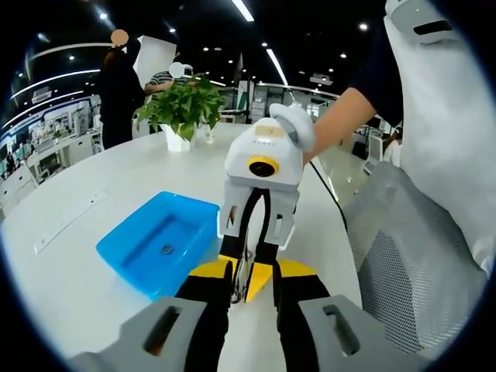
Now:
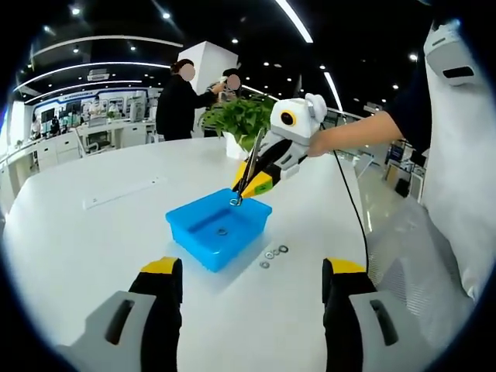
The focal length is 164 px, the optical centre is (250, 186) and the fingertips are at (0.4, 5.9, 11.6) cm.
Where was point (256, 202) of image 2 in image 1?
[201, 203]
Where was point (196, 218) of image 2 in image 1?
[133, 239]
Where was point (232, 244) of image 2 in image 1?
[180, 265]
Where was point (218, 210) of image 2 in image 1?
[159, 220]
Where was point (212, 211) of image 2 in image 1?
[153, 223]
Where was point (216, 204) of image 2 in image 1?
[156, 214]
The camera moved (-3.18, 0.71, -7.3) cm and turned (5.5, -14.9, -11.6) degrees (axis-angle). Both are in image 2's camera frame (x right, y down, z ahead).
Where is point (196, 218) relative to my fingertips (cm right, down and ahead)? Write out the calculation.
In image 1: (133, 239)
Lens distortion: too large to triangulate
Estimated depth ~ 31.0 cm
Right of the camera ~ -10.9 cm
Down from the camera ~ 6.3 cm
Offset = (right, down, depth) - fingertips = (-10.9, 6.3, 31.0) - (0.4, 5.9, 11.6) = (-11.3, 0.4, 19.4) cm
Would closing now pinch that exact spot? no
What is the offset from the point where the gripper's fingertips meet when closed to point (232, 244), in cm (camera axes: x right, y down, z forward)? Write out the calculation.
In image 1: (180, 265)
Lens distortion: too large to triangulate
Estimated depth ~ 23.1 cm
Right of the camera ~ -2.7 cm
Down from the camera ~ 8.6 cm
Offset = (right, down, depth) - fingertips = (-2.7, 8.6, 23.1) - (0.4, 5.9, 11.6) = (-3.1, 2.7, 11.5) cm
Would closing now pinch that exact spot? no
